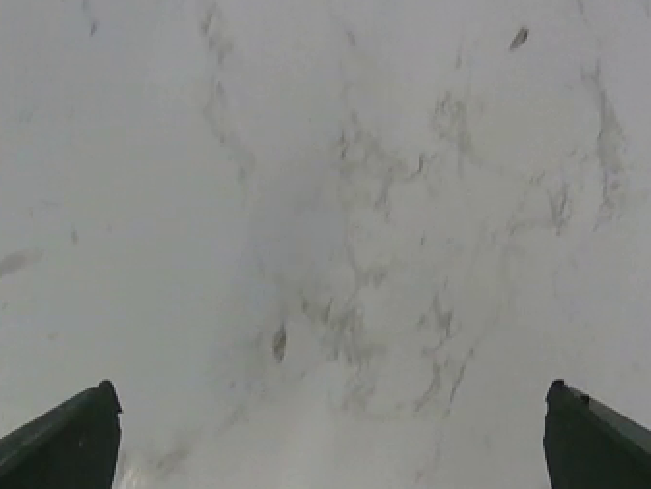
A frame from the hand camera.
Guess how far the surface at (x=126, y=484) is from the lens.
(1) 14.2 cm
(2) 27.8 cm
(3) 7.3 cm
(2)
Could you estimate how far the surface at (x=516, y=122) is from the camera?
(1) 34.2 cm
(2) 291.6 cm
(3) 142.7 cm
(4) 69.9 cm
(1)
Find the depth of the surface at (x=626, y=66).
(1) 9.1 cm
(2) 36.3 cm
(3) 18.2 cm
(2)
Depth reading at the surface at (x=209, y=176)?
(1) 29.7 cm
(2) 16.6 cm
(1)
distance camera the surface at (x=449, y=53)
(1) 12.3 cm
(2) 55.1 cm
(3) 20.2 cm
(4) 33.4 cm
(4)
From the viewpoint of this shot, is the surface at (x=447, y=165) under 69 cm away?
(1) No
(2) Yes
(2)
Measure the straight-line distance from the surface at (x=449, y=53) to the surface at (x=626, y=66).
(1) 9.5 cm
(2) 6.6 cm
(1)
